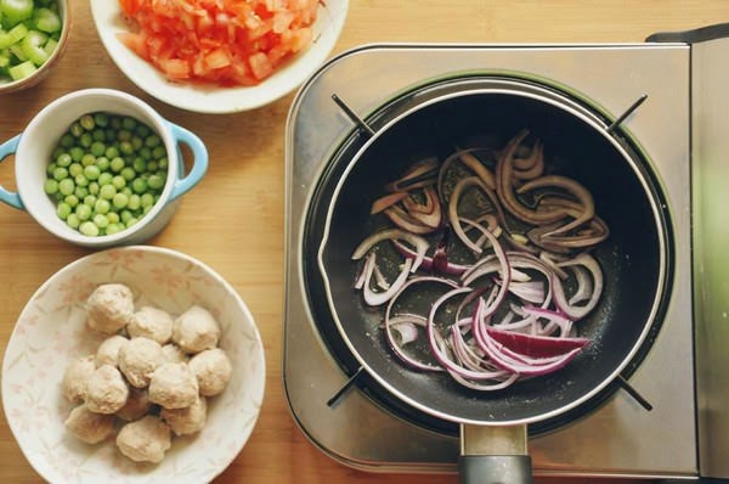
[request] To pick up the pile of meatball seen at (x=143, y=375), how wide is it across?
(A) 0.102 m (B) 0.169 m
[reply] A
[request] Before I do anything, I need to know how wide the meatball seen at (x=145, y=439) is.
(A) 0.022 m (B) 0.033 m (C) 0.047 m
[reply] B
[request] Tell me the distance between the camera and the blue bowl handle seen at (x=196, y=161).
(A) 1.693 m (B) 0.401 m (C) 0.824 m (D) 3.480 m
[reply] C
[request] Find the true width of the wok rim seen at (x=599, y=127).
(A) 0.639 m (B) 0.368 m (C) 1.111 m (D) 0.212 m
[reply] D
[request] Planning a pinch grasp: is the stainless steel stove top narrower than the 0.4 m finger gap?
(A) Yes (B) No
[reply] A
